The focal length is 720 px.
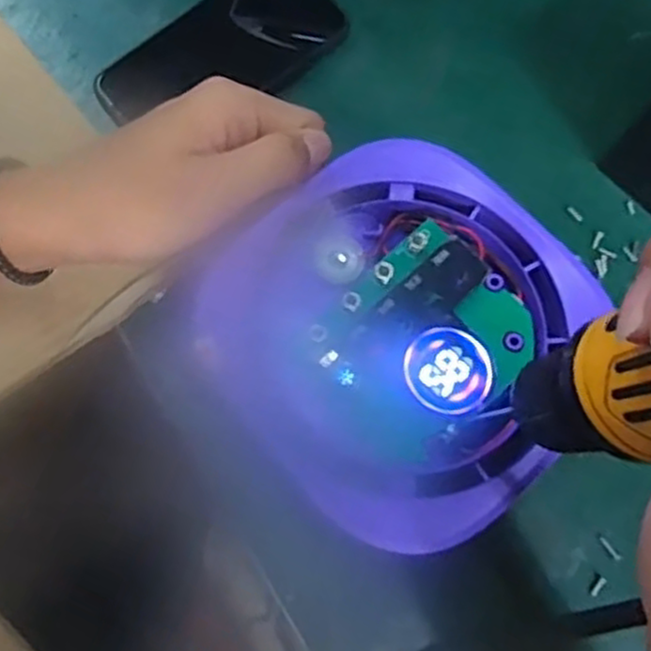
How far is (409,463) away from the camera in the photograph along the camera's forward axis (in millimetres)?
277

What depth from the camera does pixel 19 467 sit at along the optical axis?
0.508 metres

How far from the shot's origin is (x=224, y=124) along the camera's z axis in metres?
0.279

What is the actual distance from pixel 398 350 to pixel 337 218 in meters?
0.058

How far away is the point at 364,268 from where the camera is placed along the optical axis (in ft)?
0.944

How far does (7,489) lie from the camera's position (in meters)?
0.502

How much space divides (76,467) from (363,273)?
0.340 m

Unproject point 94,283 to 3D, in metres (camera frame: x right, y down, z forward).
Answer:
(-0.121, -0.023, 0.355)

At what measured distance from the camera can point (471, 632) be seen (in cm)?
35.5

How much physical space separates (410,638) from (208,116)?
0.251 m

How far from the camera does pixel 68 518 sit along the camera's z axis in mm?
521

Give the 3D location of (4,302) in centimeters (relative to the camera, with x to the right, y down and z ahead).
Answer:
(-16.2, -1.2, 34.0)

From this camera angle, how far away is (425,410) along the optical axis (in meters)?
0.278

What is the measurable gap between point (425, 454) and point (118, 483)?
0.331 m

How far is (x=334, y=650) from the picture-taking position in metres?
0.350

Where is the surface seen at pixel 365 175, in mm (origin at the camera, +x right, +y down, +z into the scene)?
(15, -64, 297)
